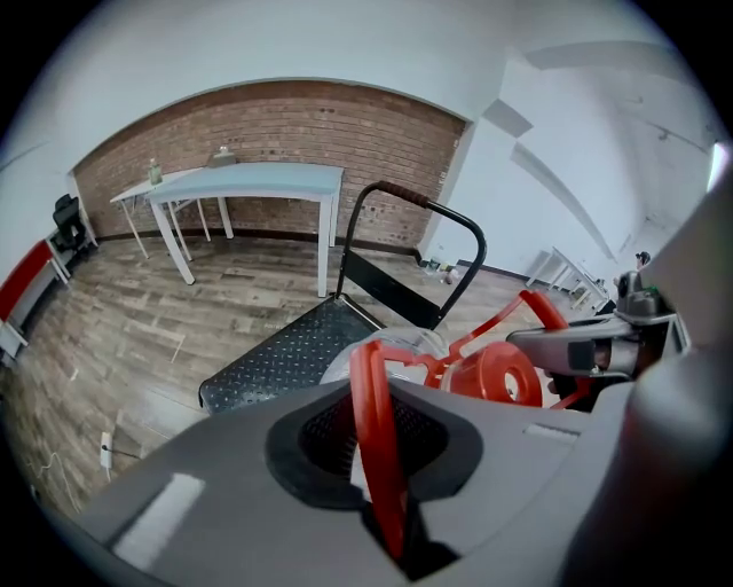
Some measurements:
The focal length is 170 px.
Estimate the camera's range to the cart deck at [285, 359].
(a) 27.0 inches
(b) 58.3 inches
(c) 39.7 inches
a
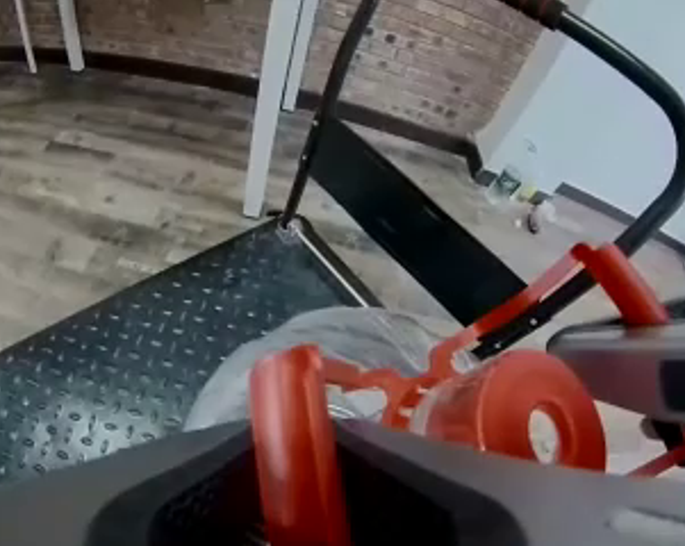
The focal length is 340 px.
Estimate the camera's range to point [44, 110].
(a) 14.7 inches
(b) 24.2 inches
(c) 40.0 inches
c
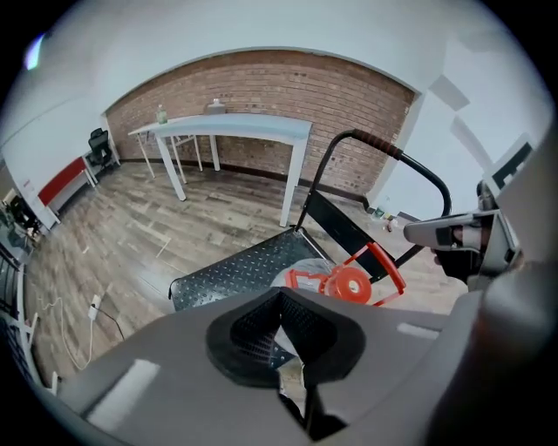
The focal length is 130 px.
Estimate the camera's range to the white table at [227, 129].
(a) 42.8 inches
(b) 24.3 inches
b
